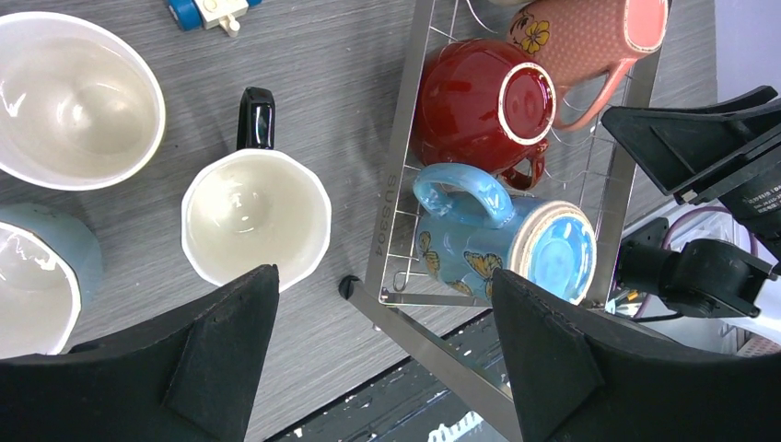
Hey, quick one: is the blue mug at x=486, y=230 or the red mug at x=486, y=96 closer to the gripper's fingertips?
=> The blue mug.
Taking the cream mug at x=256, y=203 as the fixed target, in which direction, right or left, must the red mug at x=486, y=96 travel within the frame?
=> Left.
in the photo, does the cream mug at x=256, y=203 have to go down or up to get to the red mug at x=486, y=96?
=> Up.
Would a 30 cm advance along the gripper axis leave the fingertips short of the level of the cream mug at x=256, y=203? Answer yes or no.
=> No.
